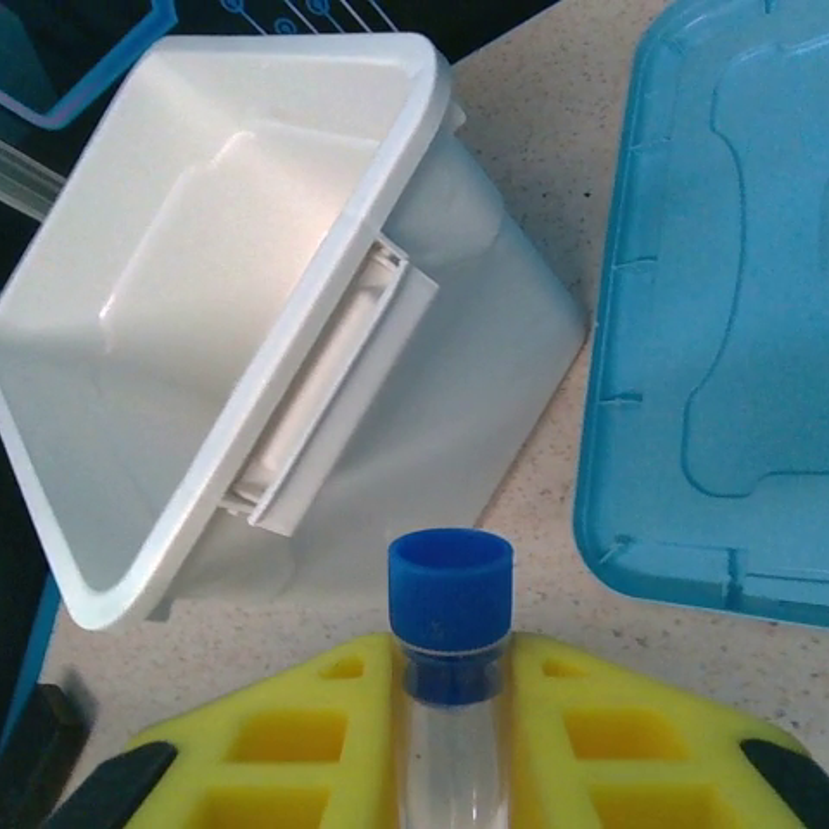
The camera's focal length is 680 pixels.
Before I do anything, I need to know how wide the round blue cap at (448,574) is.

roughly 15 millimetres

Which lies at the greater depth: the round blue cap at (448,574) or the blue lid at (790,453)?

the blue lid

